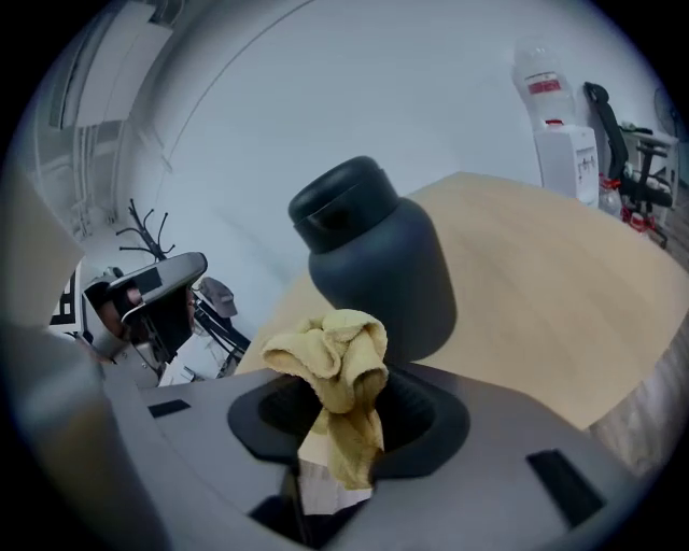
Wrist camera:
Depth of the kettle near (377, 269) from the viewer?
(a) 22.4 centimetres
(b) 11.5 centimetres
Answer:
b
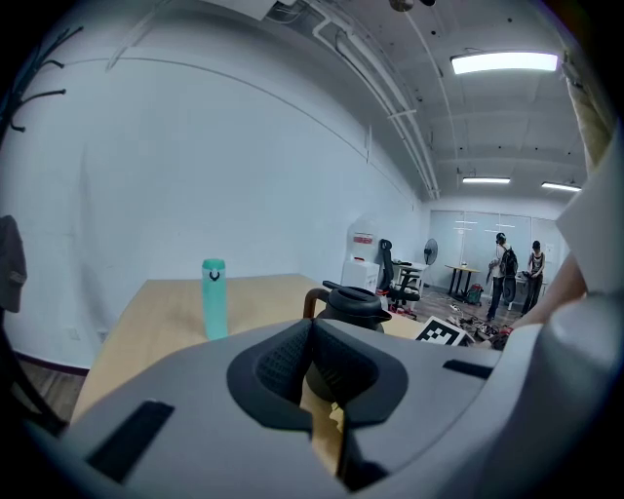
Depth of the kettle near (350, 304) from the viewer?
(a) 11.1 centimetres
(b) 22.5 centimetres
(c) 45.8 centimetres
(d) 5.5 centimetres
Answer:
b
